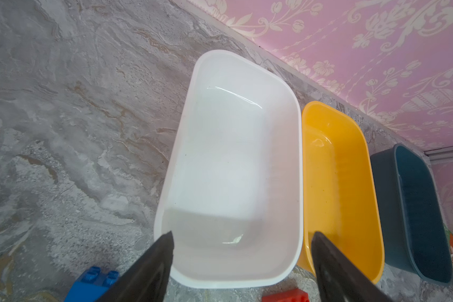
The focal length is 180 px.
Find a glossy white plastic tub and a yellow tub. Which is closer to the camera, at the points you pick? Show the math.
Glossy white plastic tub: at (231, 204), depth ~ 24.6 cm
Yellow tub: at (341, 212), depth ~ 33.2 cm
Comparison: 24.6 < 33.2
Closer to the camera: glossy white plastic tub
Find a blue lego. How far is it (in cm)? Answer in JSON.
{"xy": [91, 284], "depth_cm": 14.4}
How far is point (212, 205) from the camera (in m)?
0.23
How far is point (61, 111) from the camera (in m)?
0.19
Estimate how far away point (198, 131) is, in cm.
25.3
